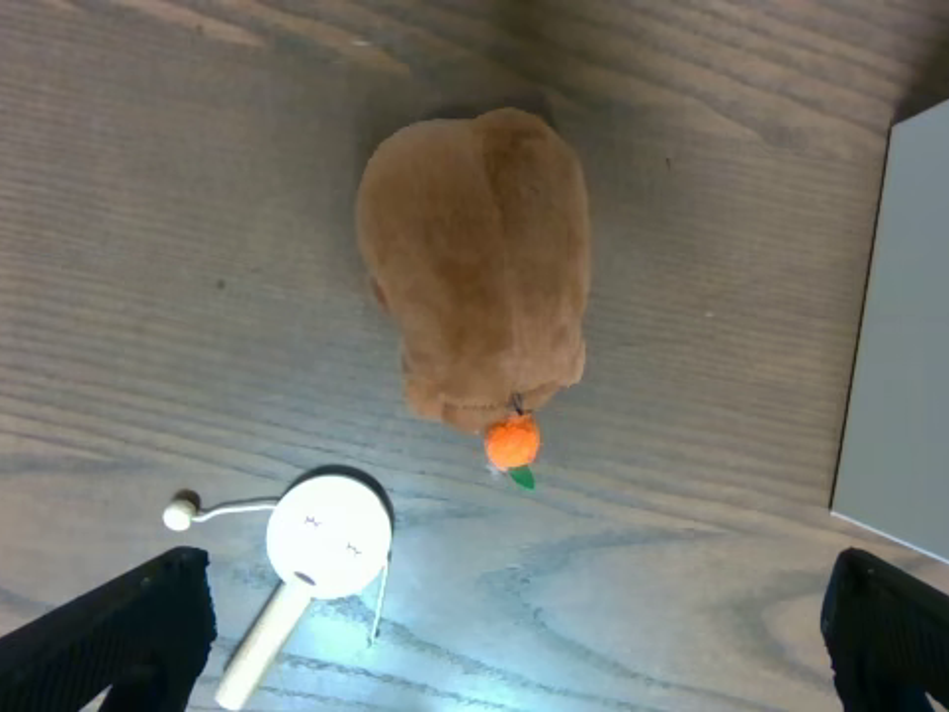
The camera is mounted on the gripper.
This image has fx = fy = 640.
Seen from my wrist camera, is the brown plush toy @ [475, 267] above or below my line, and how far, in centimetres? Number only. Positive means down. -0.9
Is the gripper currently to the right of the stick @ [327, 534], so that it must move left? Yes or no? Yes.
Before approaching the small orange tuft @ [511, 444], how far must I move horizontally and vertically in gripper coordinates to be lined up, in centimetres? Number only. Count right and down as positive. (0.1, 6.0)
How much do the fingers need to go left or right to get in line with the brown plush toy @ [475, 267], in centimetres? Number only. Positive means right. -1.0
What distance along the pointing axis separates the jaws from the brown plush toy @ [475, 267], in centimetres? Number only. 12.0
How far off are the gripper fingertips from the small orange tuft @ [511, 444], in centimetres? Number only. 14.0
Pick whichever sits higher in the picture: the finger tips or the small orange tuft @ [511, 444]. The small orange tuft @ [511, 444].
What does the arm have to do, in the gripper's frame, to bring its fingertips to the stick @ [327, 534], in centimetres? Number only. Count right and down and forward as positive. (-7.6, 11.2, 13.7)
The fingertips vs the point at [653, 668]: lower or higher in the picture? Higher.
